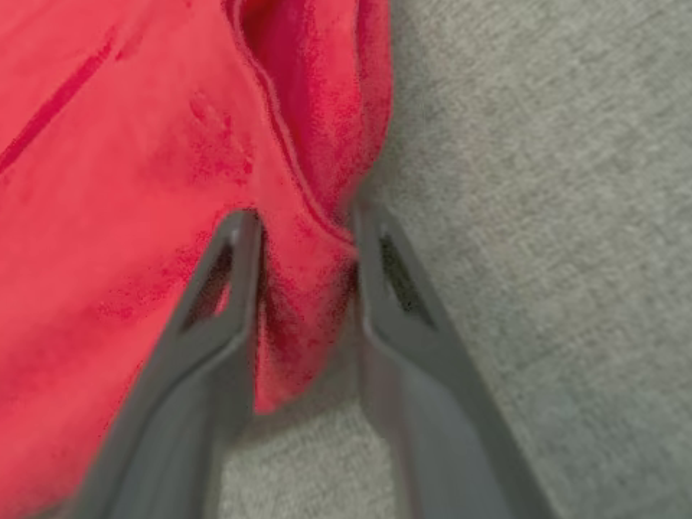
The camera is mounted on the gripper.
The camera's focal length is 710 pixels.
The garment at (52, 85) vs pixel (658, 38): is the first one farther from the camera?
Yes.
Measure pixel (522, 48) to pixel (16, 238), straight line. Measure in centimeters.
It's about 11.1 cm.
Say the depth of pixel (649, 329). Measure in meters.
Roughly 0.098 m.
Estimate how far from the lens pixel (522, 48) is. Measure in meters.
Close to 0.109 m.
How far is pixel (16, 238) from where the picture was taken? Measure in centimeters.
I'd say 15.0 cm.
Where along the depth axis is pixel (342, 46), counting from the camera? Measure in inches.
I'd estimate 4.6 in.
